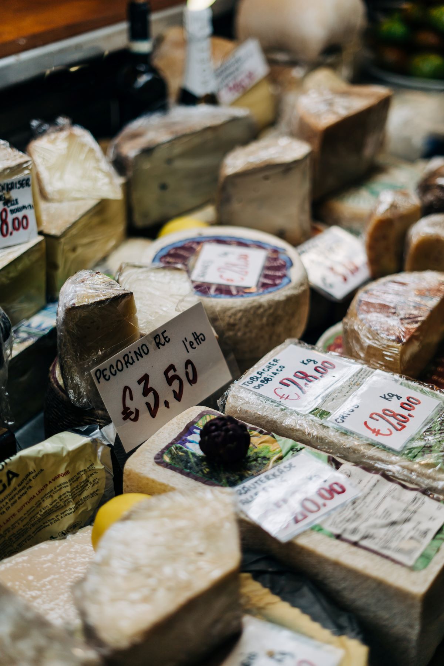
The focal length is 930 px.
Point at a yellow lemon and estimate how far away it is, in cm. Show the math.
Location: (113, 513)
Opposite edges: (91, 535), (142, 493)
Size in pixels = sqrt((142 - 91)^2 + (535 - 493)^2) = 66 px
Physical size ≈ 5.9 cm
Distance from the camera = focal length * physical size / size in pixels = 930 * 5.9 / 66 = 83.1 cm
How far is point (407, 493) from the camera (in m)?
0.84
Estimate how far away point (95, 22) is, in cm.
132.8
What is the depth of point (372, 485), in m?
0.84
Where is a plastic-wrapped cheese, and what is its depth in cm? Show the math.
Location: (242, 283)
Opposite edges: (175, 233), (301, 333)
Size in pixels = sqrt((301 - 175)^2 + (333 - 233)^2) = 161 px
Physical size ≈ 18.9 cm
Distance from the camera = focal length * physical size / size in pixels = 930 * 18.9 / 161 = 109.2 cm
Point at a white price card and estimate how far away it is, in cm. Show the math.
Location: (162, 376)
Opposite edges: (111, 419), (212, 331)
Size in pixels = sqrt((212 - 111)^2 + (419 - 331)^2) = 134 px
Physical size ≈ 13.7 cm
Distance from the camera = focal length * physical size / size in pixels = 930 * 13.7 / 134 = 95.1 cm
